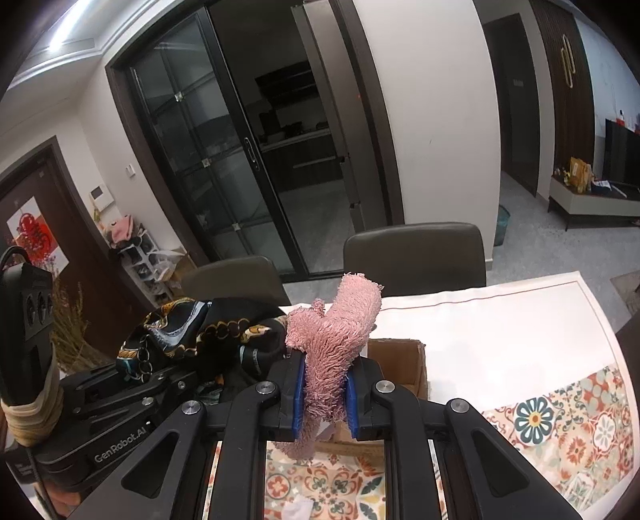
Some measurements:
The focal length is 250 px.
The distance from the camera to pixel [354, 482] comes out to 29 centimeters.
Of pixel [509, 387] and pixel [453, 353], the one with the larger depth is pixel [453, 353].
Pixel [283, 200] and pixel [430, 293] differ in depth, and the closer of them is pixel [430, 293].
The distance from the camera to pixel [177, 97] is 101 centimeters.
Pixel [515, 277] sits 131 centimeters from the camera.
